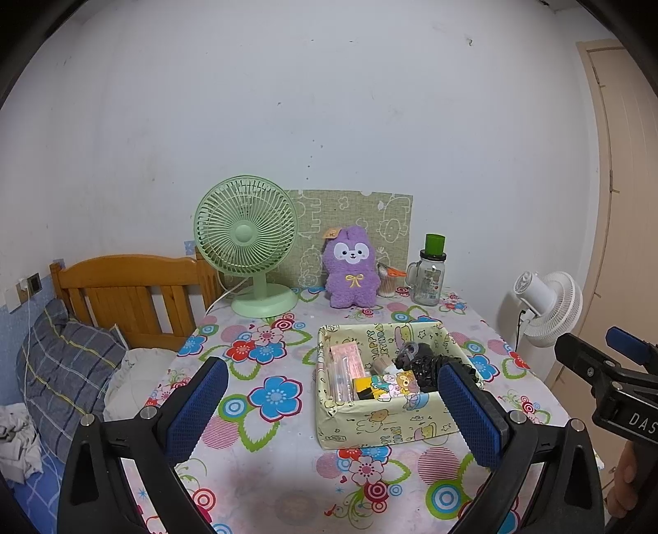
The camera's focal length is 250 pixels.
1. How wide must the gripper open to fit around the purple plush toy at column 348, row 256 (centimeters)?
12.4 centimeters
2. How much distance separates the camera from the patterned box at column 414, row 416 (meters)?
0.250 meters
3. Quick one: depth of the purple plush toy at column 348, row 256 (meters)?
0.640 meters
